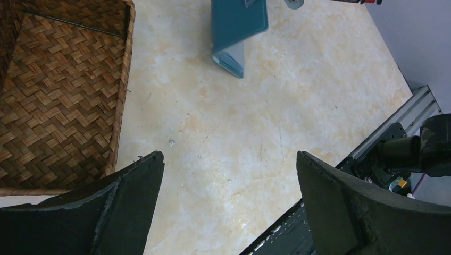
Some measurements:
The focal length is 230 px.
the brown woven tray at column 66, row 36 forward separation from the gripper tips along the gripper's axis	6.4 inches
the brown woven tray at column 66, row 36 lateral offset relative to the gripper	7.3 inches left
